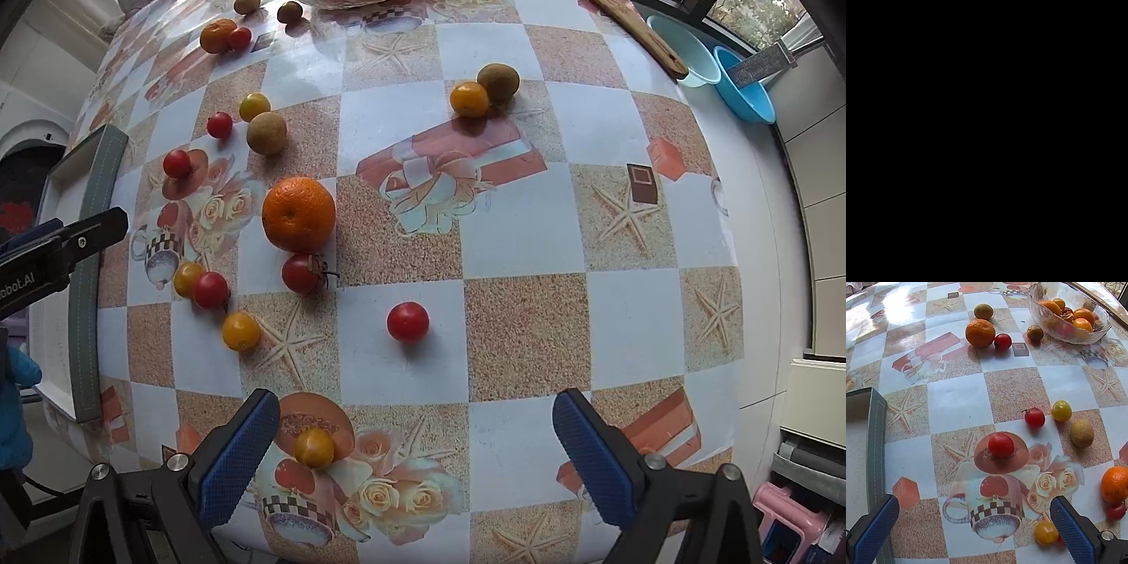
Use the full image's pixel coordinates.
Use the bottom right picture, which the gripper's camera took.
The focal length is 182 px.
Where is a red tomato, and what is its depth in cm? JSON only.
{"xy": [1001, 444], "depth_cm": 16.2}
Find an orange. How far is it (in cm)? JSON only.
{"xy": [1116, 484], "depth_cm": 13.7}
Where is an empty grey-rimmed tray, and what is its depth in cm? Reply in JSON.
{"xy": [877, 431], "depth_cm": 16.2}
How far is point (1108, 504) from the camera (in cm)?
16.1
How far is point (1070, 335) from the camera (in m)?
0.175
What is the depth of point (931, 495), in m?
0.164
